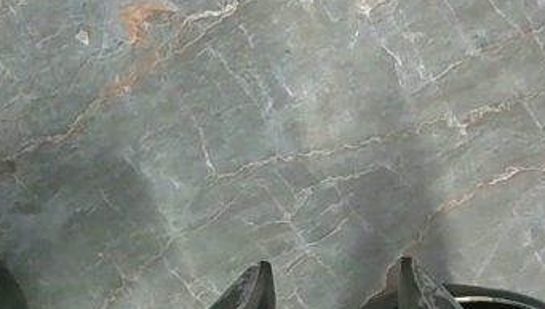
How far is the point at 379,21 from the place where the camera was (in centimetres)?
25.8

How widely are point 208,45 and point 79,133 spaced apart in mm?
56

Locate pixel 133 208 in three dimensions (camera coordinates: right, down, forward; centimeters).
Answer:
(-5.0, 2.0, 26.0)

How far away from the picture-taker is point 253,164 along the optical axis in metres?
0.261

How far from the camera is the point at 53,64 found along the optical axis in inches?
9.93

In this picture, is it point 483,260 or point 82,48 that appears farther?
point 483,260

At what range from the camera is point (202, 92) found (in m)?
0.257

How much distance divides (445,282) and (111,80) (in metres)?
0.150

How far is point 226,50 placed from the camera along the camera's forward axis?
255 mm

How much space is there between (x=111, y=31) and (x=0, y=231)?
0.082m

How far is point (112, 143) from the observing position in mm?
257

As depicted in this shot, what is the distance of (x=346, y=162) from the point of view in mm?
263

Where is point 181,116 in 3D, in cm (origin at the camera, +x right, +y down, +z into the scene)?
(-3.2, -1.3, 25.7)

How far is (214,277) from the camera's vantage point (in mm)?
266

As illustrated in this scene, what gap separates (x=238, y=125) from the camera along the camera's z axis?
259 millimetres

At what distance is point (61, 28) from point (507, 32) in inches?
6.42

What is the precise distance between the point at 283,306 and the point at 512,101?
0.395 ft

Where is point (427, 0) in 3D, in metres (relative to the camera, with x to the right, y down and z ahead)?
(0.059, -0.057, 0.258)

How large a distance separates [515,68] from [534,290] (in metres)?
0.092
